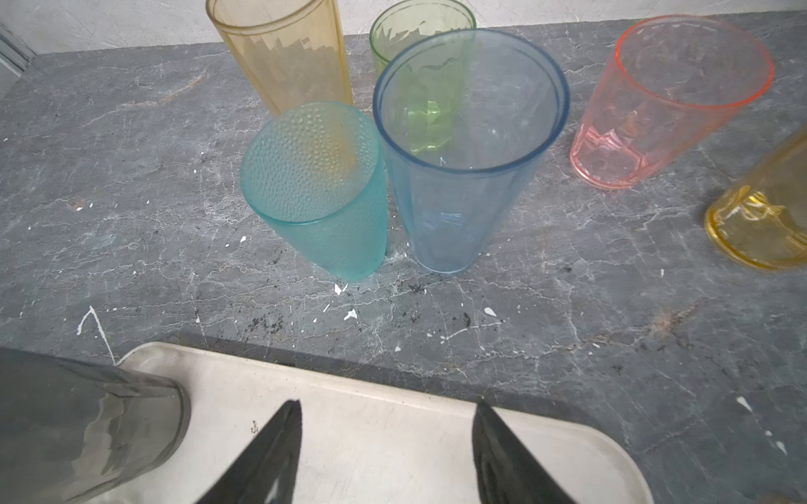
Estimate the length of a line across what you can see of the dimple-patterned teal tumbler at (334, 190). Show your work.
Actual span ~ 7.3 cm
Endpoints: (245, 199), (385, 186)
Span in pixels = sqrt((385 - 245)**2 + (199 - 186)**2) = 141 px
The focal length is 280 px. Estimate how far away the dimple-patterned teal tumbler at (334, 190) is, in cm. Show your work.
Depth = focal length * actual span / span in pixels = 280 * 7.3 / 141 = 14.5 cm
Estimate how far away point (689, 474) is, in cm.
17.1
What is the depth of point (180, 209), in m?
0.301
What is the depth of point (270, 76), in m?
0.190
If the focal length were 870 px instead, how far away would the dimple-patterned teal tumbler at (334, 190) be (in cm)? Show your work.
Depth = focal length * actual span / span in pixels = 870 * 7.3 / 141 = 45.0 cm
